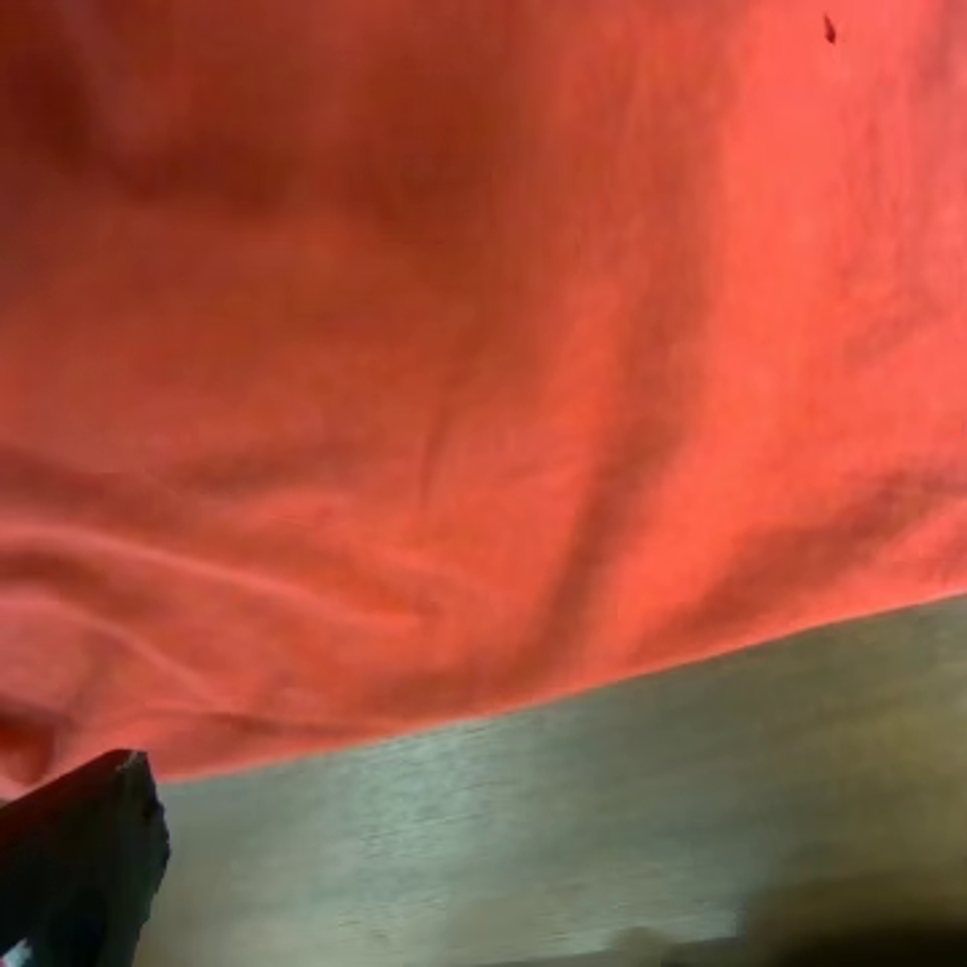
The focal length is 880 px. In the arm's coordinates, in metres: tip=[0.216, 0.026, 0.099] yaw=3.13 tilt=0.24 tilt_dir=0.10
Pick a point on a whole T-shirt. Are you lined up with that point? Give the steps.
Whole T-shirt: at (380, 363)
Going straight down, the gripper lands at: (692, 424)
Error right in the picture ≈ -0.073 m
Error up in the picture ≈ 0.008 m
Picture right, in the arm's axes = (cos(yaw), sin(yaw)) = (cos(3.13), sin(3.13)) = (-1.000, 0.012)
Picture up, in the arm's axes = (-sin(yaw), cos(yaw)) = (-0.012, -1.000)
Move = error right × picture right + error up × picture up = -0.073 × (-1.000, 0.012) + 0.008 × (-0.012, -1.000) = (0.073, -0.009) m
New position = tip + move = (0.216, 0.026) + (0.073, -0.009) = (0.289, 0.017) m
Distance to move = √(0.073² + (-0.009)²) = 0.074 m
Lined up (within 0.02 m)? 0.074 ≥ 0.02, so no
